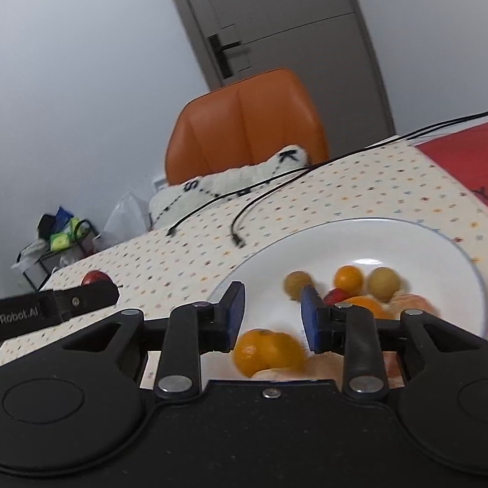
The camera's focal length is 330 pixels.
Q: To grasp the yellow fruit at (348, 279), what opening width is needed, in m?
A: 0.023 m.
